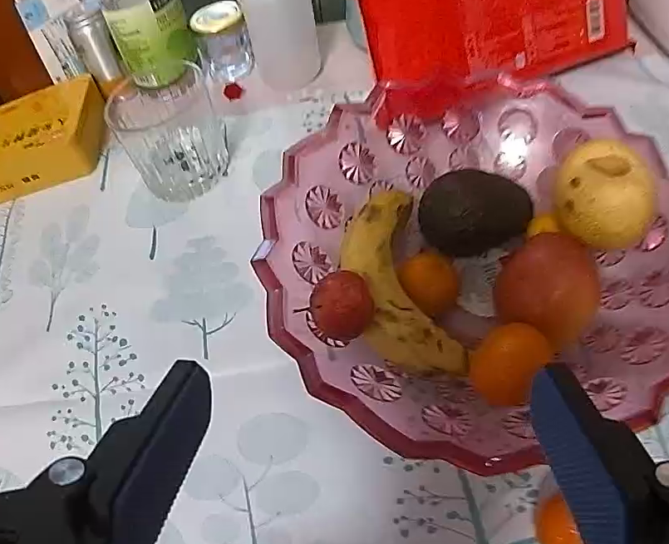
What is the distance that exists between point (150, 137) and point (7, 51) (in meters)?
0.343

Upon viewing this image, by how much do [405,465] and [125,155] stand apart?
36.3cm

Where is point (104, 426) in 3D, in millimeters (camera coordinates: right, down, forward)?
(-156, 106, 310)

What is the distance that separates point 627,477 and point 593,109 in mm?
315

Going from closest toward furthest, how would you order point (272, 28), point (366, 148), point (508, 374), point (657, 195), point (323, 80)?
point (508, 374) < point (657, 195) < point (366, 148) < point (272, 28) < point (323, 80)

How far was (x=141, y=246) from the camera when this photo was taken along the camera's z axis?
38.5 centimetres

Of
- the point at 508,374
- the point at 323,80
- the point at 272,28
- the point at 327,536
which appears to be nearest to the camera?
the point at 508,374

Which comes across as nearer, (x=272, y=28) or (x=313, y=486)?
(x=313, y=486)

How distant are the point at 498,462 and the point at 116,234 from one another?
13.10 inches

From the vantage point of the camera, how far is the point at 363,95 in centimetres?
44.3

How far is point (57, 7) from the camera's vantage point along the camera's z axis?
42.5cm

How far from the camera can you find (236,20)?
42.9 centimetres

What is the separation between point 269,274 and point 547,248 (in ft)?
0.506

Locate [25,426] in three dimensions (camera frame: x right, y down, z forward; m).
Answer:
(-0.228, 0.116, 0.315)

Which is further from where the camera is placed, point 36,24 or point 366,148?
point 36,24

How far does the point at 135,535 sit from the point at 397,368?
8.22 inches

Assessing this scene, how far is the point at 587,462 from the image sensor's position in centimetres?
8.4

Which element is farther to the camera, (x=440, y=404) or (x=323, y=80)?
(x=323, y=80)

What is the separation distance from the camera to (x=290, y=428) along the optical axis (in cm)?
30.0

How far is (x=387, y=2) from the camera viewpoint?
32.8 cm

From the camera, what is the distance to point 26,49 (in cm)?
48.1

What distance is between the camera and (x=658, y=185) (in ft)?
0.931

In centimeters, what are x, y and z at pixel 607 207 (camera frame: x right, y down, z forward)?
(15.2, -3.4, 25.5)
